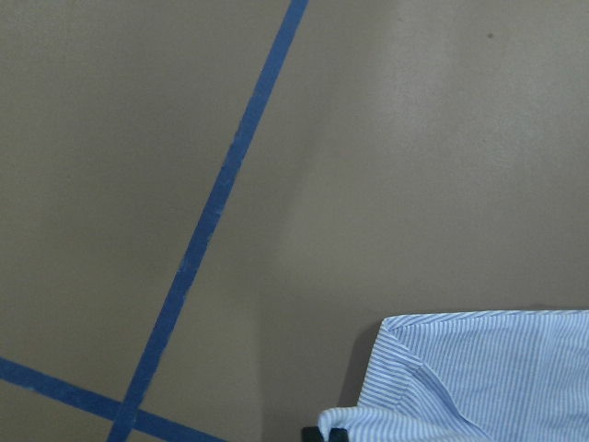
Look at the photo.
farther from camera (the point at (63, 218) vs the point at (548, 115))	point at (548, 115)
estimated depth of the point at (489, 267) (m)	0.25
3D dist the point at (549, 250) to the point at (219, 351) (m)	0.20
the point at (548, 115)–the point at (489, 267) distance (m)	0.11
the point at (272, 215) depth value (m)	0.24
